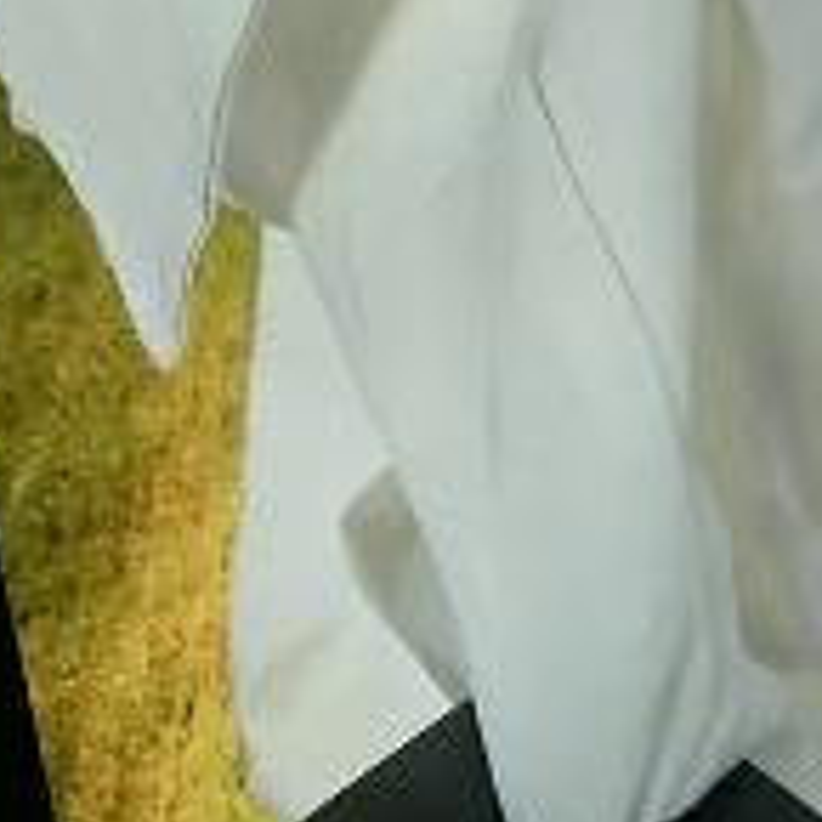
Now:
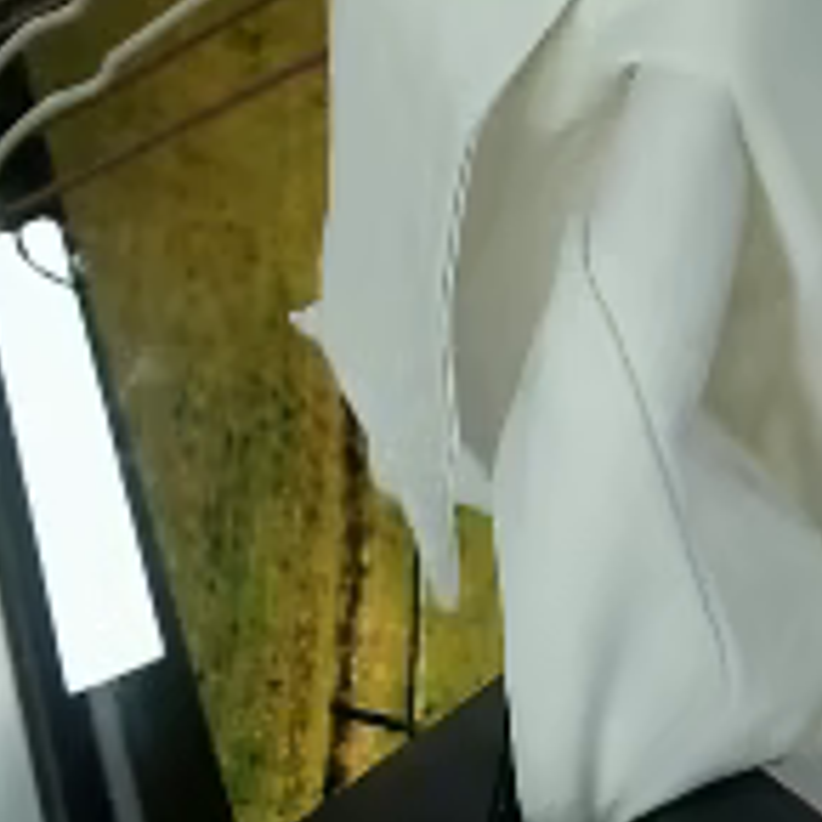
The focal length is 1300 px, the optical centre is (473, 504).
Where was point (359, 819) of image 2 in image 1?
on the gripper
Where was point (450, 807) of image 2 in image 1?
on the gripper
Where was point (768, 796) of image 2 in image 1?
on the gripper
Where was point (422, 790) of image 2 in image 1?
on the gripper
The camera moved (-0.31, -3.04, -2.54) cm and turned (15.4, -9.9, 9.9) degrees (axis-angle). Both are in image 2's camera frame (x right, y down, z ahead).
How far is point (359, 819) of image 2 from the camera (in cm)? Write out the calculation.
Match in image 1: it moves with the camera, so can't triangulate
Depth by eye ~ 11.9 cm
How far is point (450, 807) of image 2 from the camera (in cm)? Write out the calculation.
Match in image 1: it moves with the camera, so can't triangulate
Depth by eye ~ 12.3 cm
